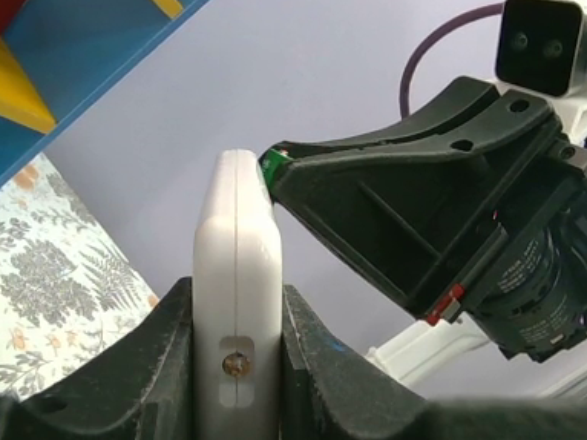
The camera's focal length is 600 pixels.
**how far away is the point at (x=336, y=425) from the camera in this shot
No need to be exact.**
roughly 6 cm

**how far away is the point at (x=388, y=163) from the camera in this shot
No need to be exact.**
roughly 23 cm

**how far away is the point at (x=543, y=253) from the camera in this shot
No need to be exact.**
roughly 29 cm

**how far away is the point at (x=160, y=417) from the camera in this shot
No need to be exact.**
roughly 8 cm

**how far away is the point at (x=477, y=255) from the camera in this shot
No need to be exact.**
roughly 24 cm

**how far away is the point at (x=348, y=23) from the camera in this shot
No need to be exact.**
roughly 80 cm

